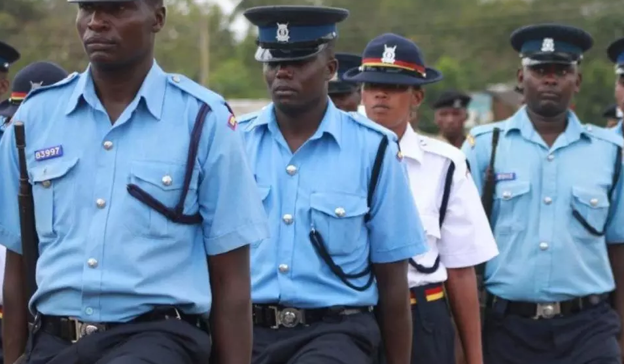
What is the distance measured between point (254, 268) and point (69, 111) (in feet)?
6.85

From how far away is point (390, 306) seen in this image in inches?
363

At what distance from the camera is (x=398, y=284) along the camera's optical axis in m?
9.25

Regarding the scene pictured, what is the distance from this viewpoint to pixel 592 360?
11.8 metres

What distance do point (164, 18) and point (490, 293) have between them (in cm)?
540

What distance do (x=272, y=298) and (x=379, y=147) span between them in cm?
86

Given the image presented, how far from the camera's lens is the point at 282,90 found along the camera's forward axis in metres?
9.27

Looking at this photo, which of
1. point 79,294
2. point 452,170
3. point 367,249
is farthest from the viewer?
point 452,170

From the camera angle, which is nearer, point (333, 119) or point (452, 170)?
point (333, 119)

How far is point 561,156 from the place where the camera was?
12.3 metres

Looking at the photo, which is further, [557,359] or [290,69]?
[557,359]

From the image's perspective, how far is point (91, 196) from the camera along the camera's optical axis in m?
6.96

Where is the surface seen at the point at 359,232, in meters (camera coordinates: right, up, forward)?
(0.21, -0.22, 9.07)

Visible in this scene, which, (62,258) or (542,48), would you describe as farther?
(542,48)

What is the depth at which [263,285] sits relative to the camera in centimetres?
898

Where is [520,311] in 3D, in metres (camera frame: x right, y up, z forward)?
(1.24, -0.77, 12.24)

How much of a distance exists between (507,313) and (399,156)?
3.11m

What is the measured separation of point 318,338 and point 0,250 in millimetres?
3173

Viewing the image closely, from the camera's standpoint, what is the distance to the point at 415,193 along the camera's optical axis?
11132 mm

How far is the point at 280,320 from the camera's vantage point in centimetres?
889

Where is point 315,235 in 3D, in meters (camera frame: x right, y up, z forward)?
(0.02, -0.23, 8.97)

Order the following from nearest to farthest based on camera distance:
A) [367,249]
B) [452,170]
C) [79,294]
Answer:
[79,294] < [367,249] < [452,170]

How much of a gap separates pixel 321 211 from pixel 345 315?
1.53 ft
